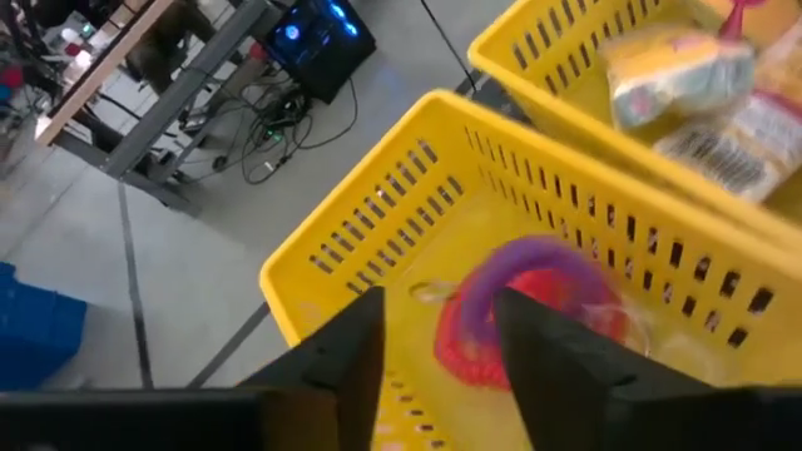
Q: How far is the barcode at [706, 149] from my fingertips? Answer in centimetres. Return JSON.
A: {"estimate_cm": 9.1}
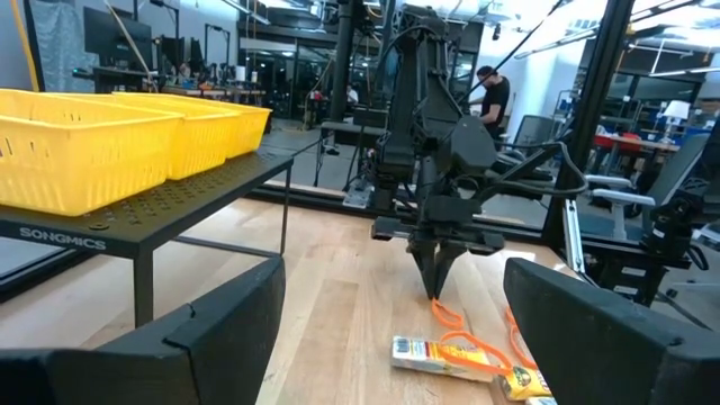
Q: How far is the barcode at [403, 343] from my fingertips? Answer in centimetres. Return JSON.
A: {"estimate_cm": 27.9}
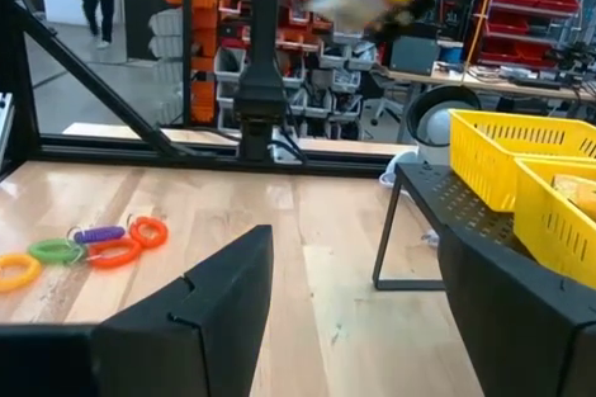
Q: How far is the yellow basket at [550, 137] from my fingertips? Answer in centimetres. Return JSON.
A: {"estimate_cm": 38.6}
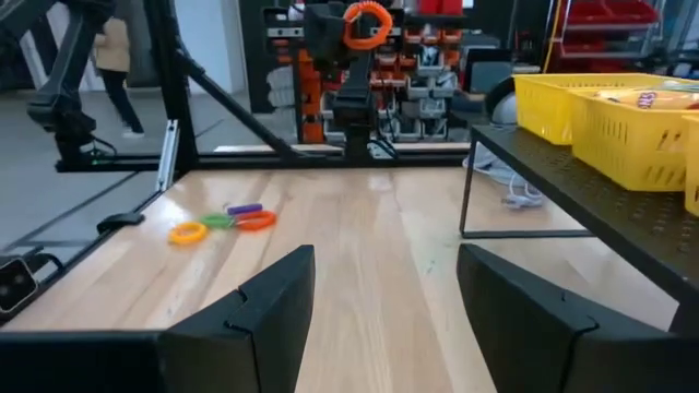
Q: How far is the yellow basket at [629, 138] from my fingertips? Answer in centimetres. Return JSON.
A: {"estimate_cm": 21.7}
